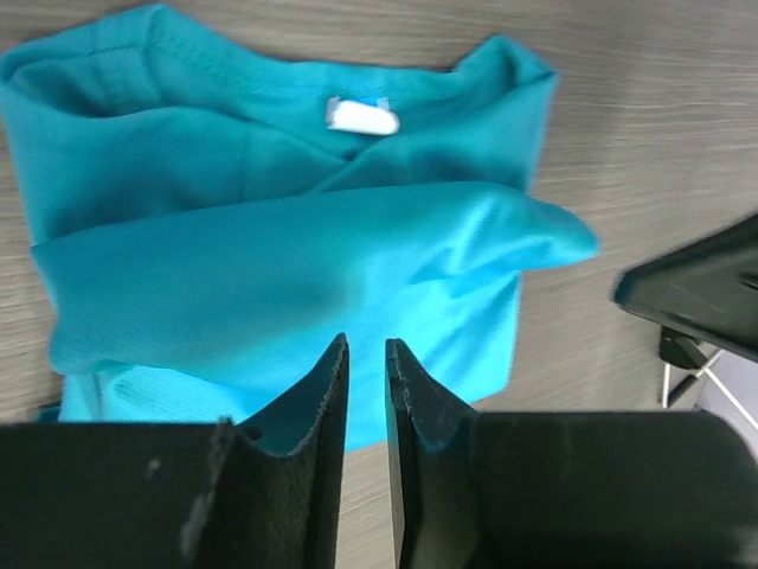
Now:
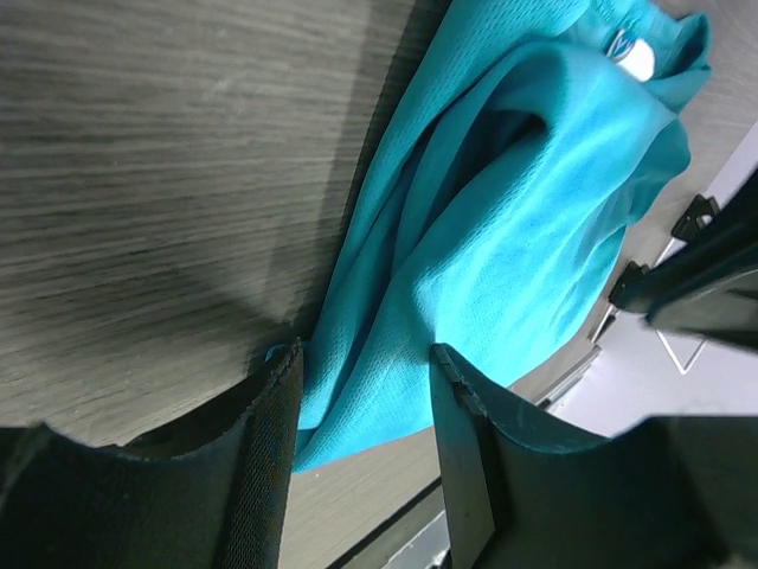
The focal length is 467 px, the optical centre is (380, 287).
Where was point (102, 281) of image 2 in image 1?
out of view
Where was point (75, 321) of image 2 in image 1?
out of view
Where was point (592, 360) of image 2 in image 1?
hidden
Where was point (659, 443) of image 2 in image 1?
on the gripper
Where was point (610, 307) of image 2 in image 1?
[667, 365]
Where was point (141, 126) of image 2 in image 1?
out of view
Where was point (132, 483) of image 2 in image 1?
on the gripper
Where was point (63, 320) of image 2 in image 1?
out of view
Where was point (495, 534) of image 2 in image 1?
on the gripper
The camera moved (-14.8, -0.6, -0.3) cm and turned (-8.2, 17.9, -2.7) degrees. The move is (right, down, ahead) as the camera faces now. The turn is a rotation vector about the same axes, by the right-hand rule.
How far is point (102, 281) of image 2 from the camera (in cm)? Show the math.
Same point in image 1: out of view, so can't triangulate
Estimated depth ≈ 9.4 cm
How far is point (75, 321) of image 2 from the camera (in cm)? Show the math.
Same point in image 1: out of view, so can't triangulate
Estimated depth ≈ 9.5 cm
